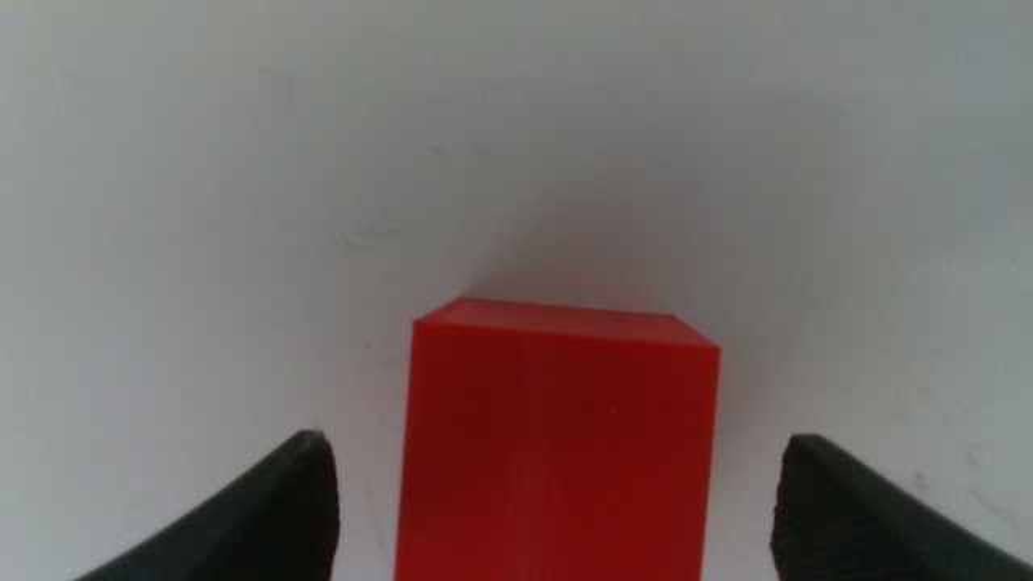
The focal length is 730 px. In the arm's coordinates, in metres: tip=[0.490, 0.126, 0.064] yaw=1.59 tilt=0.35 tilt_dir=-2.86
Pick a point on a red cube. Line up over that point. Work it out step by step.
Red cube: pixel (565, 394)
Spot straight below the gripper: (557, 482)
Offset right in the picture ≈ 0.001 m
Offset up in the picture ≈ 0.015 m
Picture right, in the arm's axes = (cos(yaw), sin(yaw)) = (cos(1.59), sin(1.59)) = (-0.019, 1.000)
Picture up, in the arm's axes = (-sin(yaw), cos(yaw)) = (-1.000, -0.019)
Move = offset right × picture right + offset up × picture up = 0.001 × (-0.019, 1.000) + 0.015 × (-1.000, -0.019) = (-0.015, 0.001) m
Target = tip + move = (0.490, 0.126) + (-0.015, 0.001) = (0.475, 0.127) m
Distance to move = √((-0.015)² + 0.001²) = 0.015 m
Lined up before moving (within 0.02 m)? 0.015 < 0.02, so yes
